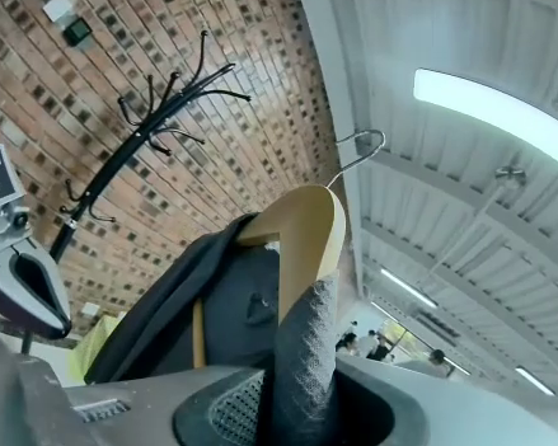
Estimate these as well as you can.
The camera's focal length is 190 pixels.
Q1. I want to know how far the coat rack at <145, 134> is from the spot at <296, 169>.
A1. 55 inches

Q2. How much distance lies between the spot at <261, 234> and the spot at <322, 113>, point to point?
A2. 76 inches

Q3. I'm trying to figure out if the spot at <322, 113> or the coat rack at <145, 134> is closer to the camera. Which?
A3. the coat rack at <145, 134>

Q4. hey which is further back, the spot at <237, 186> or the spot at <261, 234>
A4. the spot at <237, 186>

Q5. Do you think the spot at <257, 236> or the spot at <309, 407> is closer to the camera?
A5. the spot at <309, 407>

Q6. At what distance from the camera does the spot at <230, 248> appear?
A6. 7 inches

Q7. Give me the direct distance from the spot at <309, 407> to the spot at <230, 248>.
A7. 5 inches

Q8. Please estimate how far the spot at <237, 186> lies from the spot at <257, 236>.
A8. 57 inches

